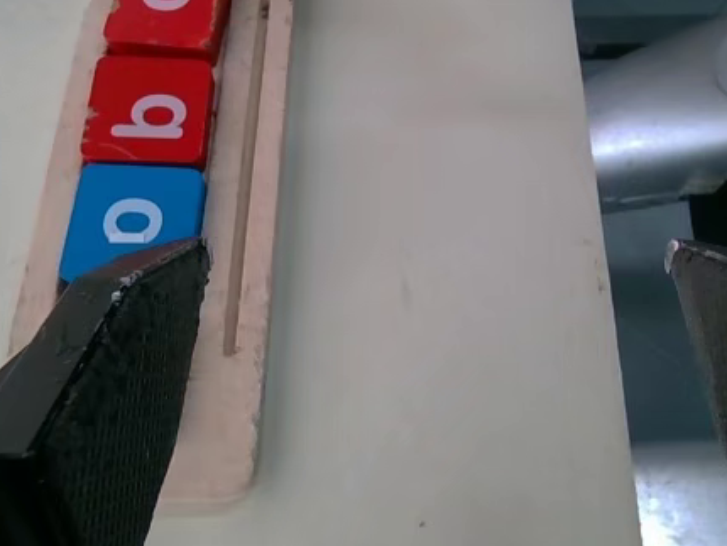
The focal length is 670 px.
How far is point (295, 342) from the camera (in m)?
0.163
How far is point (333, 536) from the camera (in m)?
0.147
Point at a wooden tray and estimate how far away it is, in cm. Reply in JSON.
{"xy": [213, 464], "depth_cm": 14.7}
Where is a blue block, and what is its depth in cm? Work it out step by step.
Pixel: (131, 208)
Edge pixels: (70, 222), (200, 227)
Apparent size = sqrt((200 - 70)**2 + (227 - 222)**2) = 130 px
Real size ~ 3.2 cm
Distance = focal length * real size / apparent size = 670 * 3.2 / 130 = 16.5 cm
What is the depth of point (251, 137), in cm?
18.1
